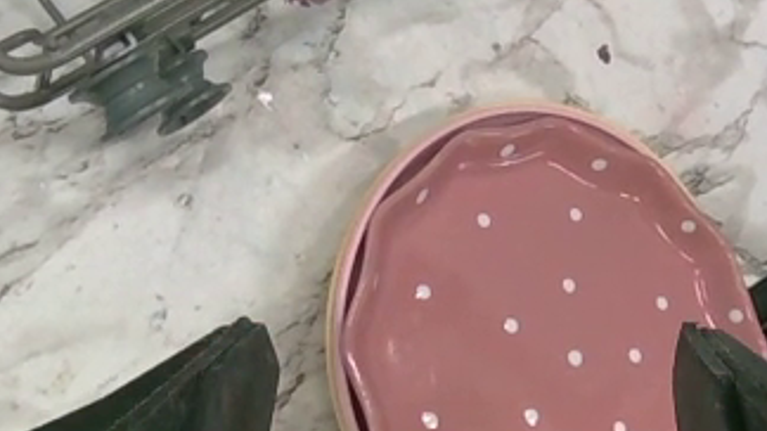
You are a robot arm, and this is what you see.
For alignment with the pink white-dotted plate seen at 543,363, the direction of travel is right.
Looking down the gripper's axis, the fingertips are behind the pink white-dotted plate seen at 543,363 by 4.6 inches.
